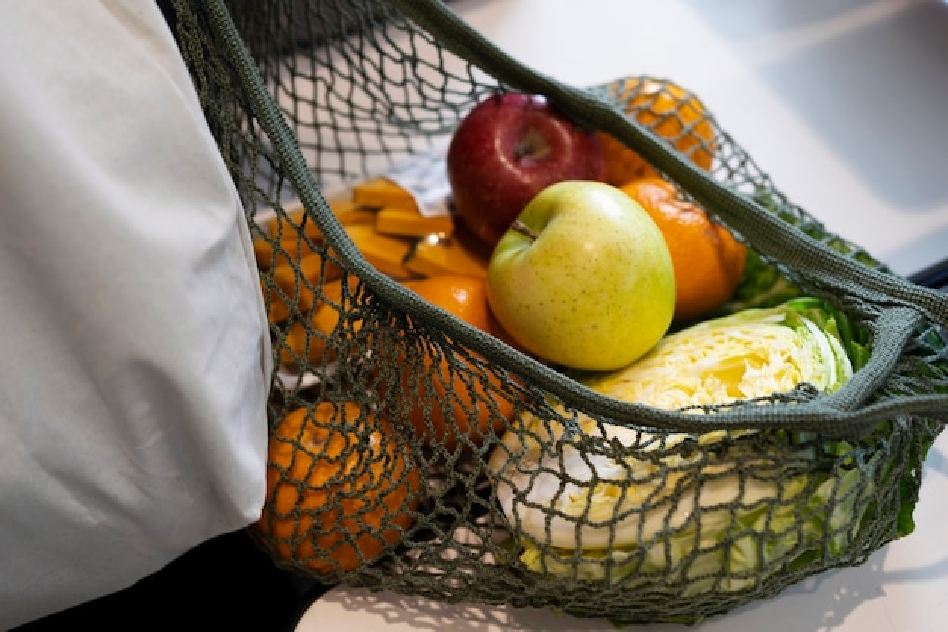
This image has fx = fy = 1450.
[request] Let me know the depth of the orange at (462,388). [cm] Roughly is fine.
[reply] 62 centimeters.
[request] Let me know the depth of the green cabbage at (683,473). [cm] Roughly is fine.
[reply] 57 centimeters.
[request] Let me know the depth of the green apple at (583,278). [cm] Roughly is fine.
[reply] 61 centimeters.
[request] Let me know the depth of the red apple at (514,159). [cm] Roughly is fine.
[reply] 69 centimeters.
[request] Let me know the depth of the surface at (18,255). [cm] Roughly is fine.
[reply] 50 centimeters.
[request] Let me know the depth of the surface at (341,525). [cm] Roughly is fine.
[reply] 60 centimeters.
